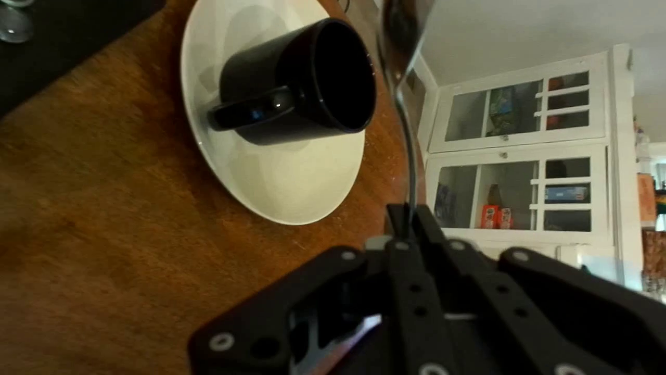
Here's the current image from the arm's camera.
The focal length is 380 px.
<question>Depth comparison between the black mug located at (296,83) and the white plate located at (291,188): which is farther?</question>
<answer>white plate</answer>
<question>width check, the black mug located at (296,83) vs 10 cm: is it wider</question>
<answer>Nope.</answer>
<question>Please estimate the real-world length of the black mug located at (296,83), taking its longest visible dimension. Answer in cm. Number only.</question>
<answer>12.3</answer>
<question>depth of the black curved tray located at (62,46)
Answer in cm. Number only.</question>
<answer>20.5</answer>
